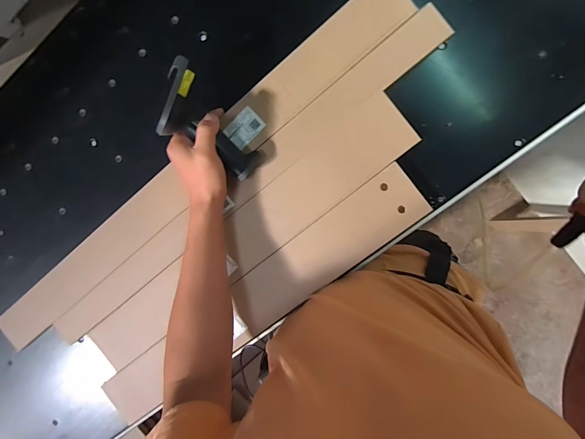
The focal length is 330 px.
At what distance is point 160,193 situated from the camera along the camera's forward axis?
512mm

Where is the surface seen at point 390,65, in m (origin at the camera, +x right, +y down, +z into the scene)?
(0.131, -0.207, 0.443)

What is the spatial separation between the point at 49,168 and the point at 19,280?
0.225 metres

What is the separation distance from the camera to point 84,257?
0.543 metres

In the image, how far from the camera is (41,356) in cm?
61.2

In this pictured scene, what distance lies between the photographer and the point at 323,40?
445mm

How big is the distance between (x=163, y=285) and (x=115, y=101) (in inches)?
12.16

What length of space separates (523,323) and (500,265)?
0.846ft

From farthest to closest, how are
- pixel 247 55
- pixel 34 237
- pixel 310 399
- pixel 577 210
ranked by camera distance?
pixel 34 237 > pixel 247 55 > pixel 577 210 > pixel 310 399

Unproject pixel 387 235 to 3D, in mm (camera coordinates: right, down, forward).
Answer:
(135, 23, 472)

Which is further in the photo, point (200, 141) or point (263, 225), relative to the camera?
point (263, 225)

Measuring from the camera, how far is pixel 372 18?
435 mm

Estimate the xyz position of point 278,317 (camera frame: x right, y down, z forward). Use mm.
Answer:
(-22, 153, 511)

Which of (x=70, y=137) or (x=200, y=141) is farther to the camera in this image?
(x=70, y=137)

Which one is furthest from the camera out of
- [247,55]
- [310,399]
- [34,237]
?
[34,237]

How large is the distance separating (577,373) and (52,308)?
76.5cm

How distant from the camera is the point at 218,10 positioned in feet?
1.589

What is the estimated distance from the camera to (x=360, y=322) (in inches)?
14.57

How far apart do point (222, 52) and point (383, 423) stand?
1.668 feet

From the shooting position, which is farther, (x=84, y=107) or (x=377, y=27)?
(x=84, y=107)

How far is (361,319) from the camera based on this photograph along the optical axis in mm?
376

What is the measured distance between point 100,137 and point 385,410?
555 mm

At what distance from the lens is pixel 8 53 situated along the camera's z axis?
0.787 metres
